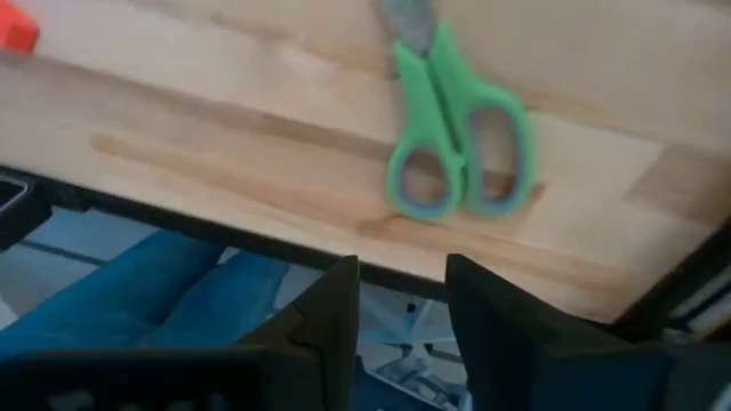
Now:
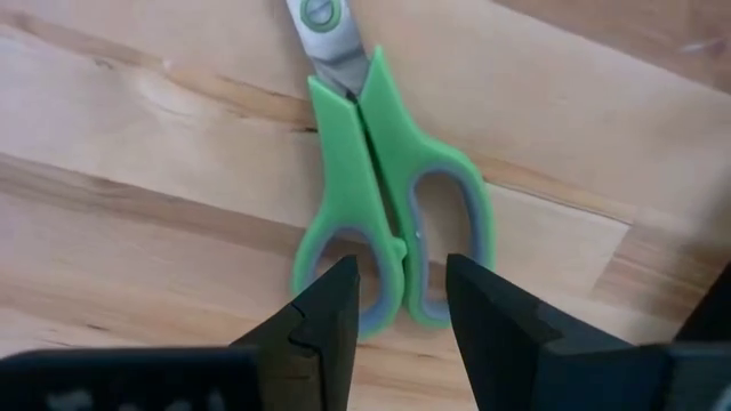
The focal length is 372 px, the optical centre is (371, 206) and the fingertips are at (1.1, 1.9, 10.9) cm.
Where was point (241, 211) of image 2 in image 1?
[353, 133]
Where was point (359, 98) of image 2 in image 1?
[429, 56]
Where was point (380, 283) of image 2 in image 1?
[445, 183]
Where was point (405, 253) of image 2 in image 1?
[463, 164]
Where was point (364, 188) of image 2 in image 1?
[433, 120]
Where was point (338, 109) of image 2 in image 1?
[413, 66]
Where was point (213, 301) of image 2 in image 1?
[336, 191]
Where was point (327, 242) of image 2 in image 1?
[409, 156]
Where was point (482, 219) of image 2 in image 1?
[524, 141]
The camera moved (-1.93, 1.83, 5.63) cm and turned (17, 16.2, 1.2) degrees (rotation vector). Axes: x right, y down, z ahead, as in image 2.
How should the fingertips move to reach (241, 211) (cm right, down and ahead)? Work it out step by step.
Match in image 1: (353, 133)
Lens distortion: small
Corrected for the turn = (353, 133) rotated by (-17, -16.2, -1.2) degrees = (243, 246)
Parallax in y = 246 - 211 = 35 px
Pixels from centre = 246 - 206 = 40 px
Depth = (focal length * move down - pixels from centre * move ahead) / parallax = (372 * 1.83 - 40 * 5.63) / 35 = (680.76 - 225.2) / 35 = 455.56 / 35 = 13.0 cm
Right of the camera = (x - centre x) * depth / focal length = (241 - 371) * 13.0 / 372 = -4.5 cm
Down from the camera = (y - centre y) * depth / focal length = (211 - 206) * 13.0 / 372 = 0.2 cm
From the fingertips = (right, down, depth) - fingertips = (-4.5, 0.2, 13.0) - (1.1, 1.9, 10.9) = (-5.6, -1.7, 2.1) cm
If I closed now, would that point be between the fingertips? no
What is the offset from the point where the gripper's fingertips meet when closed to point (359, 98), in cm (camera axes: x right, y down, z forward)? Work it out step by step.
Match in image 1: (429, 56)
Lens distortion: small
Corrected for the turn = (429, 56) rotated by (-17, -16.2, -1.2) degrees = (320, 175)
Parallax in y = 175 - 98 = 77 px
Pixels from centre = 175 - 206 = -31 px
Depth = (focal length * move down - pixels from centre * move ahead) / parallax = (372 * 1.83 - (-31) * 5.63) / 77 = (680.76 - (-174.53)) / 77 = 855.29 / 77 = 11.1 cm
Right of the camera = (x - centre x) * depth / focal length = (359 - 371) * 11.1 / 372 = -0.4 cm
Down from the camera = (y - centre y) * depth / focal length = (98 - 206) * 11.1 / 372 = -3.2 cm
From the fingertips = (right, down, depth) - fingertips = (-0.4, -3.2, 11.1) - (1.1, 1.9, 10.9) = (-1.5, -5.1, 0.2) cm
If I closed now, would that point be between the fingertips? no
